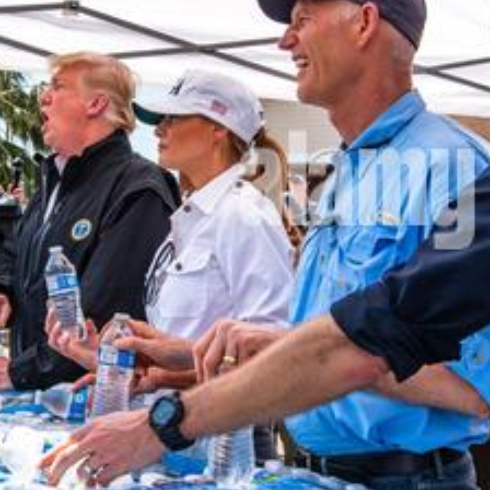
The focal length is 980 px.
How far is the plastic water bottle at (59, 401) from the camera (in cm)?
251.3
